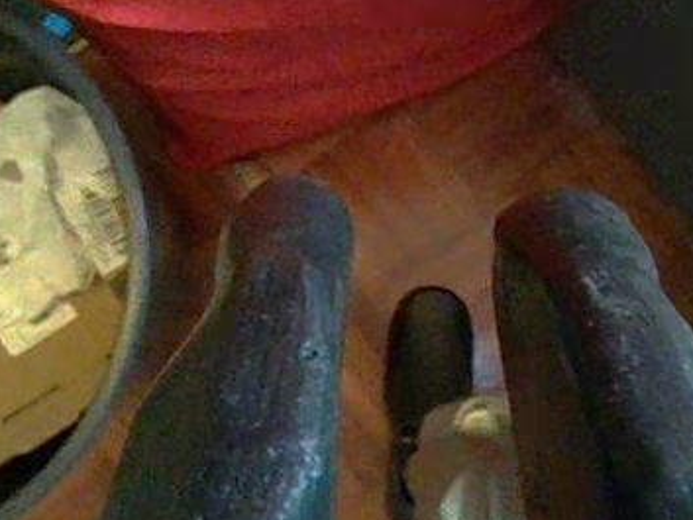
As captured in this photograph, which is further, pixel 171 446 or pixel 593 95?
pixel 593 95

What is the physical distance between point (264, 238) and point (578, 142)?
617 mm

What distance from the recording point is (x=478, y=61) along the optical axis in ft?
1.95

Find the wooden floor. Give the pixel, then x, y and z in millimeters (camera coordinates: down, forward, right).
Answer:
(401, 156), at (-88, 656, 45)

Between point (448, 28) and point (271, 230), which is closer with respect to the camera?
point (271, 230)

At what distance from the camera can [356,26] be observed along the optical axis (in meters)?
0.46

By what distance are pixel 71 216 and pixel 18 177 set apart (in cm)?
4.2

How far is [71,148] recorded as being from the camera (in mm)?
473

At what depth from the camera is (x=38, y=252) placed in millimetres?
509

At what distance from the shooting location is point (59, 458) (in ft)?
1.26

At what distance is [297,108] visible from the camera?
0.56m

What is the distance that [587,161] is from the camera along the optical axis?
657mm

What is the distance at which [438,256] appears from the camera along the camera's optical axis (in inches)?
25.75

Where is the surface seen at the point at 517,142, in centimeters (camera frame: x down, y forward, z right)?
(-10.0, 65.7, 14.4)

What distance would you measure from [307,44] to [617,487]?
1.373ft

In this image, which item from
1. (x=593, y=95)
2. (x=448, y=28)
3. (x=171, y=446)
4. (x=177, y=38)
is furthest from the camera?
(x=593, y=95)

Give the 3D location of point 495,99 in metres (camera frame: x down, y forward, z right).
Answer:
(-0.137, 0.657, 0.126)

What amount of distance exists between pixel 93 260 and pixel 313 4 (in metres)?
0.21
